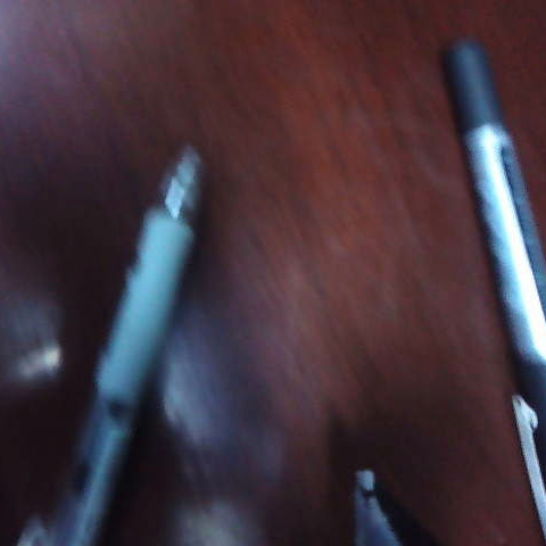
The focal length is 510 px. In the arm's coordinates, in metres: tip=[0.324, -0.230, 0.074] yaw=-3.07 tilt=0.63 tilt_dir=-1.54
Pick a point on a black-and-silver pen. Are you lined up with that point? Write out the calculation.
Black-and-silver pen: at (518, 258)
Where the gripper would land if lowered straight down: (158, 453)
Error right in the image ≈ 0.085 m
Error up in the image ≈ 0.047 m
Image right, in the arm's axes = (cos(yaw), sin(yaw)) = (cos(-3.07), sin(-3.07)) = (-0.997, -0.072)
Image up, in the arm's axes = (-sin(yaw), cos(yaw)) = (0.072, -0.997)
Move = error right * image right + error up * image up = 0.085 * (-0.997, -0.072) + 0.047 * (0.072, -0.997) = (-0.081, -0.053) m
New position = tip + move = (0.324, -0.230) + (-0.081, -0.053) = (0.243, -0.283) m
Length of the move = sqrt((-0.081)^2 + (-0.053)^2) = 0.097 m
Lined up (within 0.02 m)? 0.097 >= 0.02, so no
